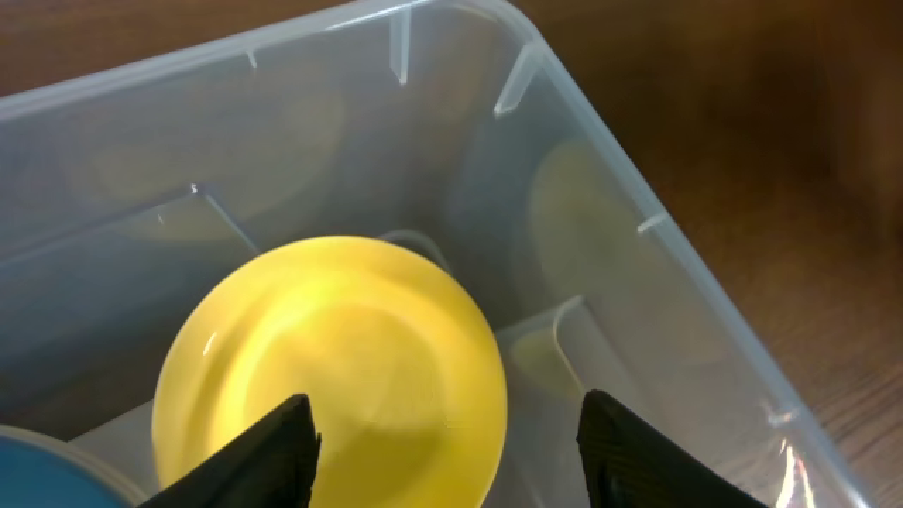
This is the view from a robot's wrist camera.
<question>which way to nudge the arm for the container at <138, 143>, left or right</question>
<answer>Left.</answer>
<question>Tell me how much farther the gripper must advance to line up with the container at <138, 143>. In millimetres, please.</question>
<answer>46mm.</answer>
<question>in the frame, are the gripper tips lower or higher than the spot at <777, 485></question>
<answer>Higher.</answer>
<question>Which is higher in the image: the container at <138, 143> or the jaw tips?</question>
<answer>The container at <138, 143>.</answer>
